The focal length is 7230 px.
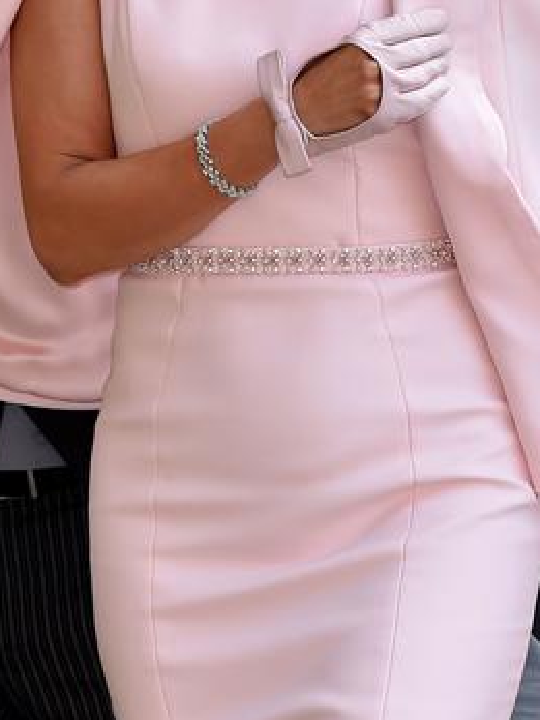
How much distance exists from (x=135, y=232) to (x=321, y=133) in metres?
0.39

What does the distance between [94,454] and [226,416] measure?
306mm

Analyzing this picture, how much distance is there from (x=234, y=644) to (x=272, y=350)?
0.97ft

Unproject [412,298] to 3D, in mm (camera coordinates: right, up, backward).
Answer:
(138, 59, -6995)

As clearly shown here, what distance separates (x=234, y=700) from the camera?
7.06 metres

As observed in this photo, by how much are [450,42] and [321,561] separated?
0.55 meters

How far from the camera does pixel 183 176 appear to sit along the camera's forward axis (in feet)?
22.5

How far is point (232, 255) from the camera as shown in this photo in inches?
278

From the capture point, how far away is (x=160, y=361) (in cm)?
714

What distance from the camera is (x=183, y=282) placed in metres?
7.12

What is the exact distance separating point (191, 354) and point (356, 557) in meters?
0.29

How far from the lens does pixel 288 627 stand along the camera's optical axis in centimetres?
701

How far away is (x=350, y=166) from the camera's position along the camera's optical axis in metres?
6.99

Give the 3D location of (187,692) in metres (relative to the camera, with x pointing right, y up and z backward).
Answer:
(-0.08, -0.33, -7.12)

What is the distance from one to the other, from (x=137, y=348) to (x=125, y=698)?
351mm

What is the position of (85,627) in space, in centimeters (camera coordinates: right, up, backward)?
(-19, -28, -762)

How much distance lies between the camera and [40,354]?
7.53 m

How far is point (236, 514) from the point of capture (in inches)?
278
